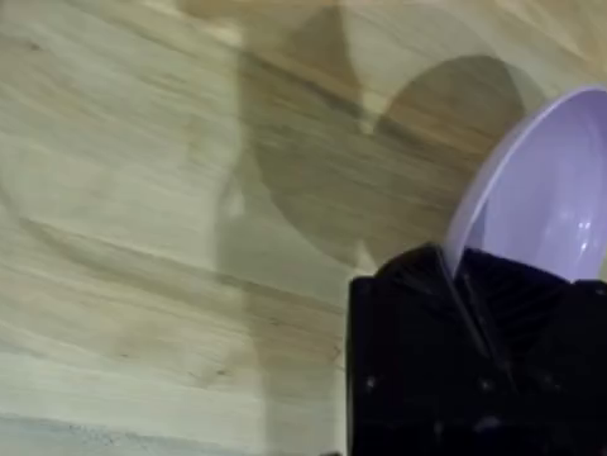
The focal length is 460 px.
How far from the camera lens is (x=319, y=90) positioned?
0.985 feet

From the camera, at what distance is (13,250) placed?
29.9 centimetres

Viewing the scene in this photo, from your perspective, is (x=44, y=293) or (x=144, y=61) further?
(x=44, y=293)

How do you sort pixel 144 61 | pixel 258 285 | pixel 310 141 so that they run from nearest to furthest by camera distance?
pixel 144 61, pixel 310 141, pixel 258 285

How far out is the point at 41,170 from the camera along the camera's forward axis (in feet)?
0.95

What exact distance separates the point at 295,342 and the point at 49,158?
0.20m

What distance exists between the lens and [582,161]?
225mm

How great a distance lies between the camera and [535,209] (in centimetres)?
22.7

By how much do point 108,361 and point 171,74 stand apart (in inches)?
7.83

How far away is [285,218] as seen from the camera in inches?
12.65

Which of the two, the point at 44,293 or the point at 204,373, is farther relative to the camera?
the point at 204,373

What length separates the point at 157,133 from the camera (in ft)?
0.96

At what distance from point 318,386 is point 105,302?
0.557 feet

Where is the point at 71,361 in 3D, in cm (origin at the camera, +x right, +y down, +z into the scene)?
(-15.7, 9.1, 32.6)

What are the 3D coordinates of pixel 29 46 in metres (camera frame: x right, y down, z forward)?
(-0.151, -0.101, 0.269)

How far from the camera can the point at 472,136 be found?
32.6 centimetres

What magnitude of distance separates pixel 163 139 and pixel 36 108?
0.07 metres

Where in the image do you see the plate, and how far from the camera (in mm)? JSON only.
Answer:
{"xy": [551, 190], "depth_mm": 227}
